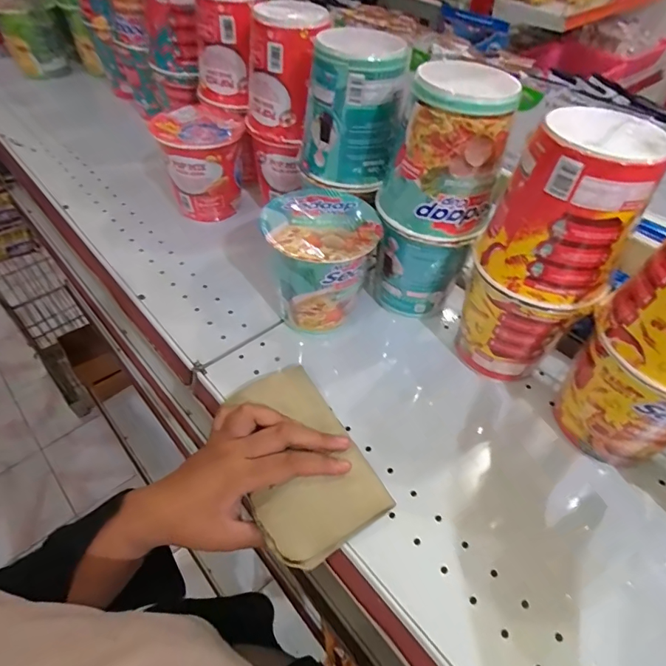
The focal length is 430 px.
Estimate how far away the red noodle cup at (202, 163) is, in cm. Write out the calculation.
Edge pixels: (198, 103), (198, 221)
Physical span ≈ 14.4 cm
Apparent span = 221 - 103 = 118 px
Depth = focal length · physical span / apparent span = 430 · 14.4 / 118 = 52.5 cm
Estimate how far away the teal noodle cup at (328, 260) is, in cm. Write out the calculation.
Edge pixels: (315, 187), (315, 333)
Physical span ≈ 14.3 cm
Apparent span = 333 - 187 = 146 px
Depth = focal length · physical span / apparent span = 430 · 14.3 / 146 = 42.1 cm
